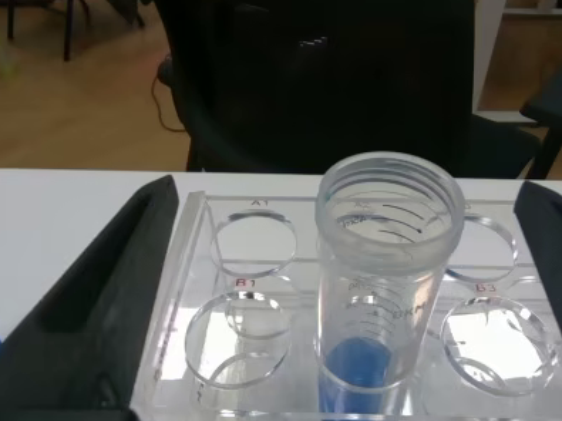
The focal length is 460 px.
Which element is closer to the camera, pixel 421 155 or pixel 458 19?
pixel 458 19

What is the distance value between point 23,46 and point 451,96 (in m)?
2.302

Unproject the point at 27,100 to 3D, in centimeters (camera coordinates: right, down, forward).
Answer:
(-96.1, -42.0, 179.6)

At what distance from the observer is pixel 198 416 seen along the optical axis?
17.5 centimetres

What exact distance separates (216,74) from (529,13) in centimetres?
218.8

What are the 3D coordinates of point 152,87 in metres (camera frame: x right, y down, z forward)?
(-0.494, -0.478, 1.814)

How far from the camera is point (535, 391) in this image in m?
0.153

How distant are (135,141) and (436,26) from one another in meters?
1.382

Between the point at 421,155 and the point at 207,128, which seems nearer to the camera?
the point at 421,155

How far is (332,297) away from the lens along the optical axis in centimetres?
10.1

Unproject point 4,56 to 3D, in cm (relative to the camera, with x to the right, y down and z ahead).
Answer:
(-110.5, -62.0, 189.7)

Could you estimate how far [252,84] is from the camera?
520mm

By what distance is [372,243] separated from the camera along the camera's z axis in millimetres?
86

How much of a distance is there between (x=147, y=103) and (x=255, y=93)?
1.323 m

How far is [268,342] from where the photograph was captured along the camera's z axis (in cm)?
18.1

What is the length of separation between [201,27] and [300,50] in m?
0.149

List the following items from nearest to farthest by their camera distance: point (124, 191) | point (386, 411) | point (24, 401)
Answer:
point (24, 401) → point (386, 411) → point (124, 191)

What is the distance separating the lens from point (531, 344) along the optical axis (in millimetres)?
168

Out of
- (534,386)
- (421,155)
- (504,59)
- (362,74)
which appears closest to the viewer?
(534,386)

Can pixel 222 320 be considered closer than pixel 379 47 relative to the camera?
Yes

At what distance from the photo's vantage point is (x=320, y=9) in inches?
12.86

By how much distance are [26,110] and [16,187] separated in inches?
66.31

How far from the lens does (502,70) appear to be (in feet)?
5.927
